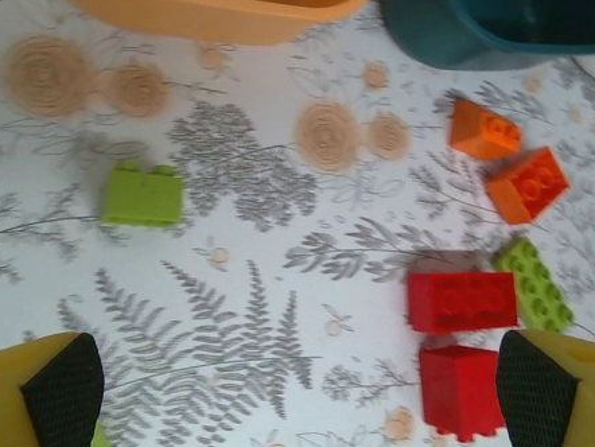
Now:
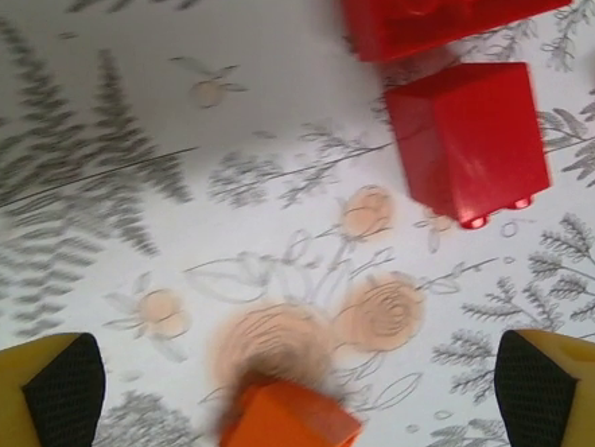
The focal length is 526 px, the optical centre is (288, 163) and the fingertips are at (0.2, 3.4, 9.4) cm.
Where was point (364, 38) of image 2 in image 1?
[419, 319]
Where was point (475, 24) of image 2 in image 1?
[473, 325]
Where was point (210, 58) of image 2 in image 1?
[340, 309]
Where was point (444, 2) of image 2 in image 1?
[462, 310]
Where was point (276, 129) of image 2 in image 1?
[362, 358]
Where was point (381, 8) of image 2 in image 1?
[434, 306]
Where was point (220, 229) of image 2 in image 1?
[321, 412]
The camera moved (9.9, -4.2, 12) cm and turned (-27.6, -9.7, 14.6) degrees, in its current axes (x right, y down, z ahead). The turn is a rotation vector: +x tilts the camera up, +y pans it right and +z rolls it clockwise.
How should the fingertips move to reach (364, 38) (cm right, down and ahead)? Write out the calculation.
Same point in image 1: (419, 319)
Lens distortion: small
Corrected for the turn = (419, 319) rotated by (27.6, 9.7, -14.6) degrees = (522, 11)
Parallax in x = 522 − 364 = 158 px
Pixels from centre = 522 − 288 = 234 px
Depth = (focal length × move right − pixels from centre × move ahead) / parallax = (526 × 9.9 − 234 × 12) / 158 = (5207.4 − 2808) / 158 = 2399.4 / 158 = 15.2 cm
Right of the camera = (x − centre x) × depth / focal length = (364 − 288) × 15.2 / 526 = 2.2 cm
Down from the camera = (y − centre y) × depth / focal length = (38 − 163) × 15.2 / 526 = -3.6 cm
Offset = (right, down, depth) − fingertips = (2.2, -3.6, 15.2) − (0.2, 3.4, 9.4) = (2.0, -7.0, 5.8) cm
Would the fingertips close on that exact spot? no
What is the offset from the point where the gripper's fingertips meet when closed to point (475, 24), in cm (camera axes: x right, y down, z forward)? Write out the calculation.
Same point in image 1: (473, 325)
Lens distortion: small
Corrected for the turn = (473, 325) rotated by (27.6, 9.7, -14.6) degrees = (584, 2)
Parallax in x = 584 − 475 = 109 px
Pixels from centre = 584 − 288 = 296 px
Depth = (focal length × move right − pixels from centre × move ahead) / parallax = (526 × 9.9 − 296 × 12) / 109 = (5207.4 − 3552) / 109 = 1655.4 / 109 = 15.2 cm
Right of the camera = (x − centre x) × depth / focal length = (475 − 288) × 15.2 / 526 = 5.4 cm
Down from the camera = (y − centre y) × depth / focal length = (24 − 163) × 15.2 / 526 = -4.0 cm
Offset = (right, down, depth) − fingertips = (5.4, -4.0, 15.2) − (0.2, 3.4, 9.4) = (5.2, -7.4, 5.8) cm
Would the fingertips close on that exact spot? no
